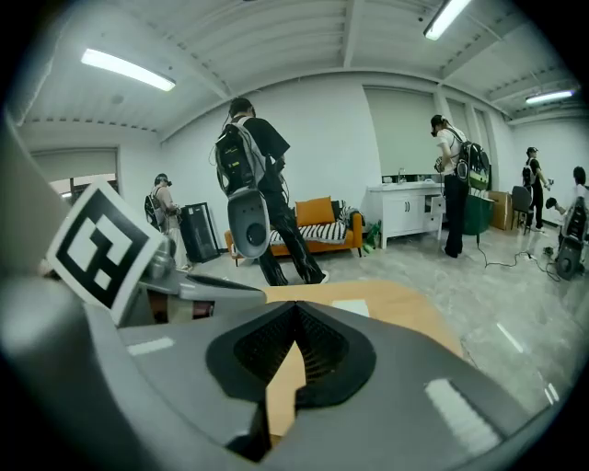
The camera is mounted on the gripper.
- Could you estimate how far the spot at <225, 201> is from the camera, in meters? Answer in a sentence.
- That's 2.15m.
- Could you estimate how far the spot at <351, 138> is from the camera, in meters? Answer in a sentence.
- That's 1.62m.
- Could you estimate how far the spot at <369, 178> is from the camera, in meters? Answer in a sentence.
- That's 1.73m.
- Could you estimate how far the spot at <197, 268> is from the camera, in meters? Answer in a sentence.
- That's 1.95m.
